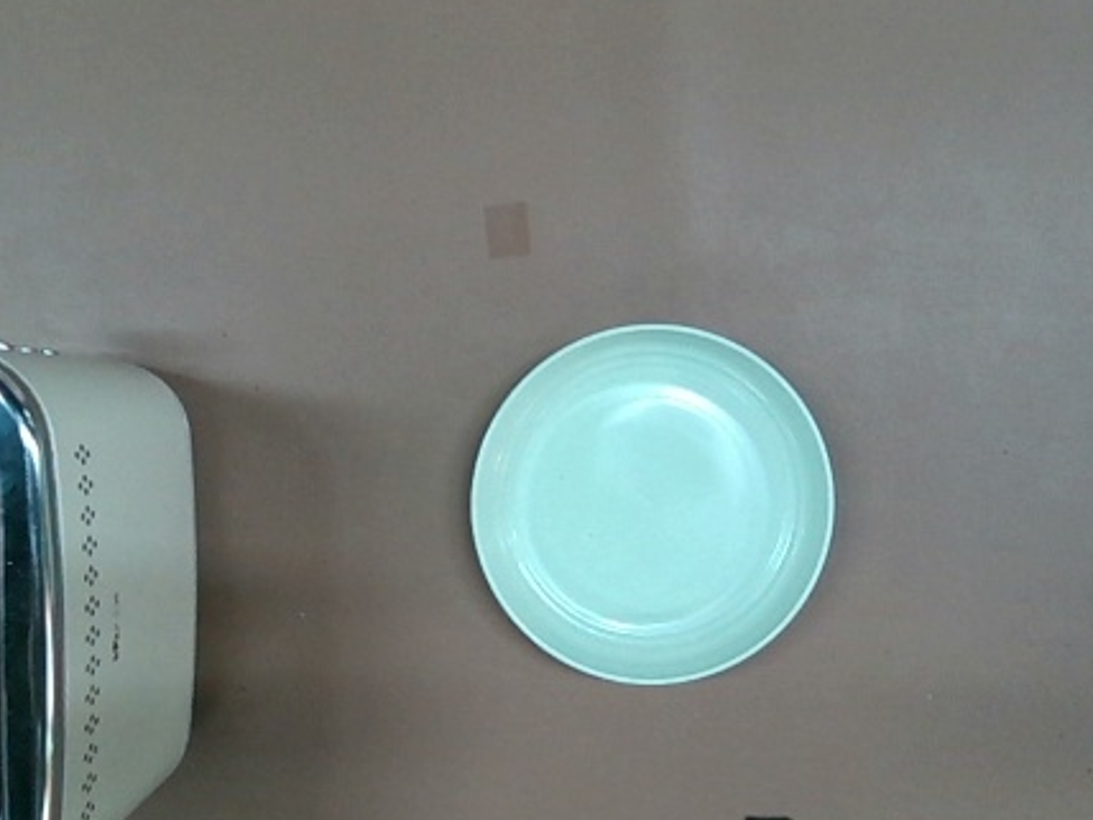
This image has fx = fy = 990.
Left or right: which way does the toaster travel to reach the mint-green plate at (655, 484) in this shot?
right
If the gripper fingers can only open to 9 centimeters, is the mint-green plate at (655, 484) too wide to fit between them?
yes
